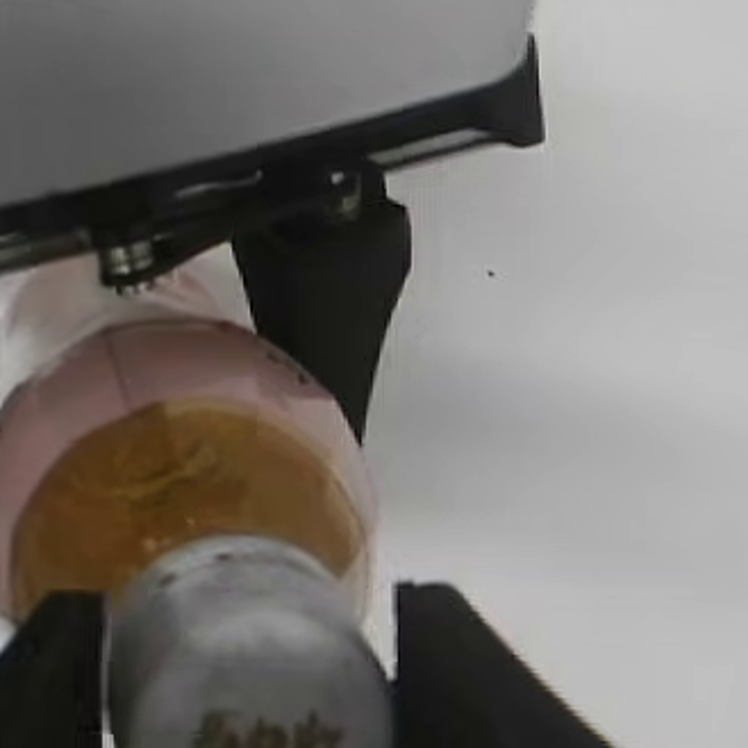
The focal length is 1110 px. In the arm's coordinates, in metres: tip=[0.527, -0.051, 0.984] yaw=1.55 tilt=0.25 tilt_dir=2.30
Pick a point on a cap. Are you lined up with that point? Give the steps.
Cap: at (251, 708)
Going straight down, the gripper lands at: (251, 672)
Offset right in the picture: about -0.002 m
Offset up in the picture: about 0.002 m
Picture right, in the arm's axes = (cos(yaw), sin(yaw)) = (cos(1.55), sin(1.55)) = (0.021, 1.000)
Picture up, in the arm's axes = (-sin(yaw), cos(yaw)) = (-1.000, 0.021)
Move = offset right * picture right + offset up * picture up = -0.002 * (0.021, 1.000) + 0.002 * (-1.000, 0.021) = (-0.002, -0.002) m
Target = tip + move = (0.527, -0.051) + (-0.002, -0.002) = (0.525, -0.053) m
Distance to move = sqrt((-0.002)^2 + (-0.002)^2) = 0.003 m
Lined up (within 0.02 m)? 0.003 < 0.02, so yes
